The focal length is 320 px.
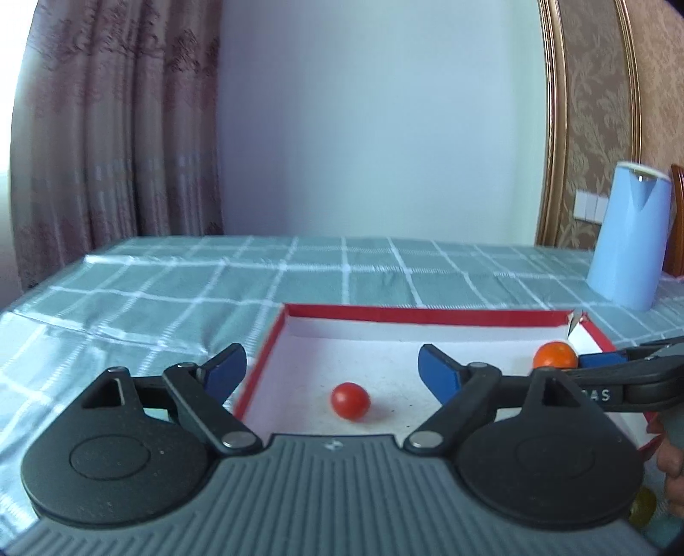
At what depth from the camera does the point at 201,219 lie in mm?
1204

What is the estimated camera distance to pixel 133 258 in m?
0.462

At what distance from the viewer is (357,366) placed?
25.8 cm

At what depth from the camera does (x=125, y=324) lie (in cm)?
29.4

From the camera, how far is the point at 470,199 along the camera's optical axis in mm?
1005

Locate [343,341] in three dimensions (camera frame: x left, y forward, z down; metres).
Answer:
(-0.010, 0.291, 0.066)

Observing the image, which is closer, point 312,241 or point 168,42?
point 312,241

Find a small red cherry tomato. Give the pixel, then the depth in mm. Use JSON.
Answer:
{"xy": [349, 399], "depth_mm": 198}

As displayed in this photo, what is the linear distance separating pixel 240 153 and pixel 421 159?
2.254ft

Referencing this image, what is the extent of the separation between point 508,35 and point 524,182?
0.537m

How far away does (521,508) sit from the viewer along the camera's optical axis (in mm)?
35

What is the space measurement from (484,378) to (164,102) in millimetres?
1207

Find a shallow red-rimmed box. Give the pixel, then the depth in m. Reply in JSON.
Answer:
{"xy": [423, 315], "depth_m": 0.289}

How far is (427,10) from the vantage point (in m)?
0.796

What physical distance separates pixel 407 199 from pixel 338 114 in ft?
1.261

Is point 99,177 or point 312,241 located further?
point 99,177

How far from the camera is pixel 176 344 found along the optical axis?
27.2 cm

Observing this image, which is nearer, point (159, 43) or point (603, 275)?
point (603, 275)

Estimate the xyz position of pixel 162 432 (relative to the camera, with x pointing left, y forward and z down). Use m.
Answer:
(0.038, 0.057, 0.036)
